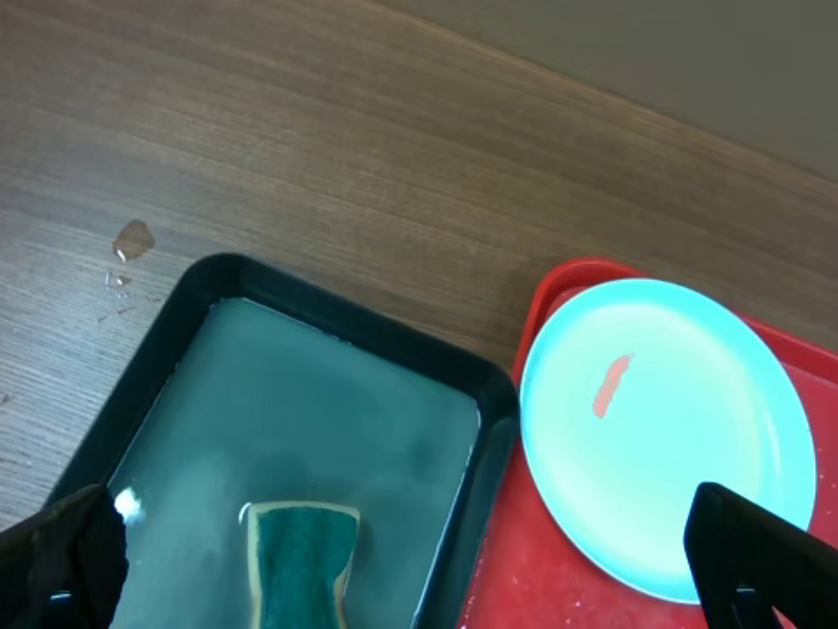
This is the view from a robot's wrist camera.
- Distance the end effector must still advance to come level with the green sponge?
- 127 mm
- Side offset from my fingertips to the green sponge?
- 49 mm to the left
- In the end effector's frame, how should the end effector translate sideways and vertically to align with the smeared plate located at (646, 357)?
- 153 mm to the right; 110 mm down
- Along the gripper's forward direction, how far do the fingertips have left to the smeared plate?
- 240 mm
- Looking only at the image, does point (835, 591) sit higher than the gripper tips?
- no
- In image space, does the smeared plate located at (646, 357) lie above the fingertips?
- yes
